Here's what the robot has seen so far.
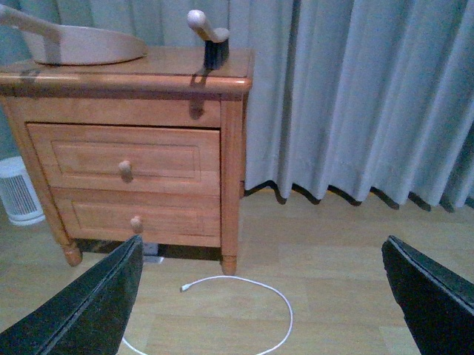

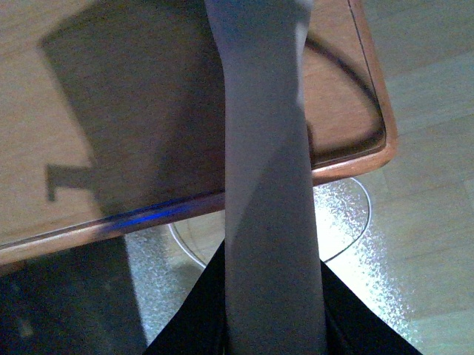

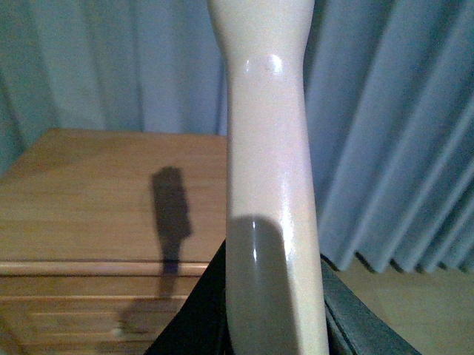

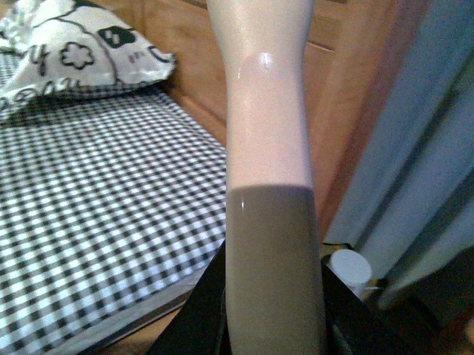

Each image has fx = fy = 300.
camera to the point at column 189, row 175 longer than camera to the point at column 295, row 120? Yes.
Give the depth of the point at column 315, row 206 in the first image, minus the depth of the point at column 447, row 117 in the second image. 42.1 centimeters.
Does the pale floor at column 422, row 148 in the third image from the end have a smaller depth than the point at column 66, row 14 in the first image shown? Yes.
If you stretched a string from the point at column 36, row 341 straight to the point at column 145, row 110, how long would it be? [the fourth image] 57.1 centimeters.
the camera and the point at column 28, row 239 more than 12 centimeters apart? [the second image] Yes.
